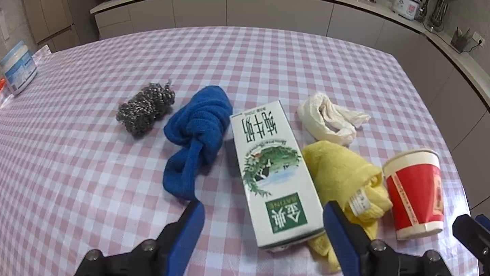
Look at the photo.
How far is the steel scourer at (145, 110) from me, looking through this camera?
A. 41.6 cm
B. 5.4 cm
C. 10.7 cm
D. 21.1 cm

D.

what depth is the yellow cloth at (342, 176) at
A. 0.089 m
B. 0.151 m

B.

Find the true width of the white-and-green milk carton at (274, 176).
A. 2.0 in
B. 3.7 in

A.

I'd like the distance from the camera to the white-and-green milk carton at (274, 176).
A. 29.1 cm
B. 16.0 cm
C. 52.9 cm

B.

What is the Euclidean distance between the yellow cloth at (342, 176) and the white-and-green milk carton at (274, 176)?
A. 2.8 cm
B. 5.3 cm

B.

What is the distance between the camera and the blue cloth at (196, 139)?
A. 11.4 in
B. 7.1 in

B.

